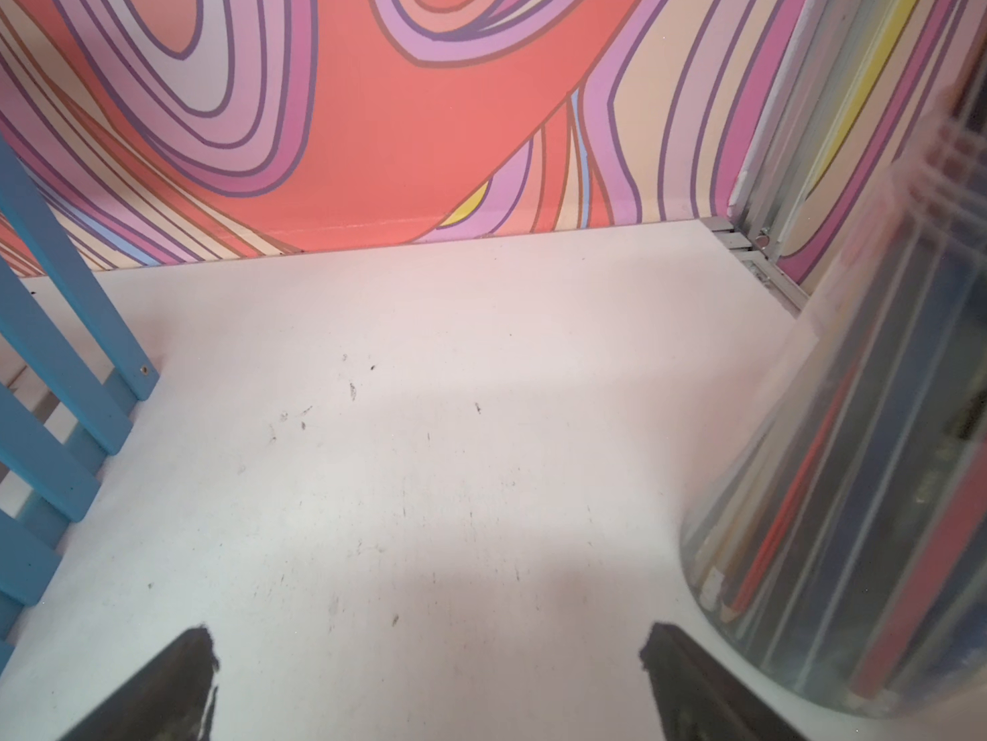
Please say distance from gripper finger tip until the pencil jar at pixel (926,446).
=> 12.1 centimeters
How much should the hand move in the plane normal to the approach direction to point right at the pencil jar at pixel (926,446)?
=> 11.3 centimeters to the right; 3.1 centimeters up
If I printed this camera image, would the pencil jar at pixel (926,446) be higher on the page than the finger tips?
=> yes
